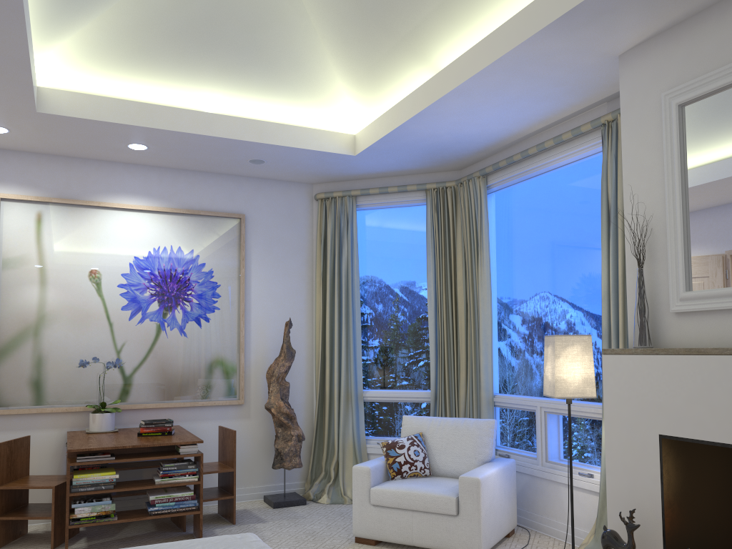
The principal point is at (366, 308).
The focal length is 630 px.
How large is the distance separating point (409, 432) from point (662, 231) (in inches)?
79.5

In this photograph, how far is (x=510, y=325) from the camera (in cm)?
437

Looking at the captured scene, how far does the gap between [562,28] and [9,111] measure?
3001 mm

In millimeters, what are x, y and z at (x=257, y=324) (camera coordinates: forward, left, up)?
(4927, 843, -128)

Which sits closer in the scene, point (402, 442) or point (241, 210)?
point (402, 442)

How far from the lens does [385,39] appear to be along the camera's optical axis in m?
3.63

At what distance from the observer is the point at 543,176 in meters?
4.10

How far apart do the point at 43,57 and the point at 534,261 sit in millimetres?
3196

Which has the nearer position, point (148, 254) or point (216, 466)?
point (216, 466)

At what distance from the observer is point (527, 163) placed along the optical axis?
410 cm

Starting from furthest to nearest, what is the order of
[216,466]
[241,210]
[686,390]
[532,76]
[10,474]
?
1. [241,210]
2. [216,466]
3. [10,474]
4. [532,76]
5. [686,390]

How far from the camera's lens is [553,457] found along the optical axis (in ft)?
12.7

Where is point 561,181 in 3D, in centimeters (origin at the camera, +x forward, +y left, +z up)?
(395, -122, 79)

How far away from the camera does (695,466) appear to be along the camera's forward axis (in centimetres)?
267

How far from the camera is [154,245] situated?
15.2 ft

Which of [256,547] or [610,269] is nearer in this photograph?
[256,547]

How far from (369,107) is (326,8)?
0.79 meters

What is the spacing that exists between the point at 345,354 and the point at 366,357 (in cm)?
20

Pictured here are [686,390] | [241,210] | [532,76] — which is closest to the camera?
[686,390]

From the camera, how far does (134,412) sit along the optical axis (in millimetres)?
4499

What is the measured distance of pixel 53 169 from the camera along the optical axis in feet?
14.4

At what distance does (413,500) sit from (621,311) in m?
1.52

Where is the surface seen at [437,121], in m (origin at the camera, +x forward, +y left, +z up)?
(3.80, -0.43, 1.12)
